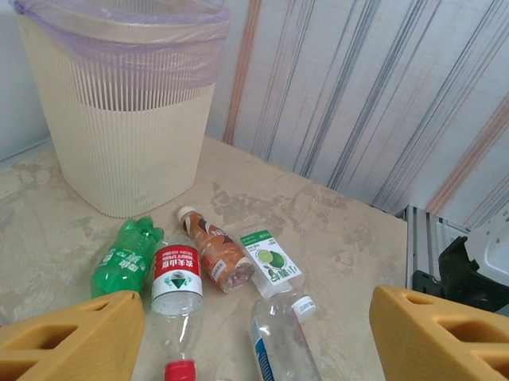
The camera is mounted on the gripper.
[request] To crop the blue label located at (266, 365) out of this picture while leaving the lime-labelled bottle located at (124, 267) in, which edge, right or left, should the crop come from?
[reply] Right
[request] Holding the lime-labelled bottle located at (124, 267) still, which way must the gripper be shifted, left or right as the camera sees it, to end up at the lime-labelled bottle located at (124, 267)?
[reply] Left
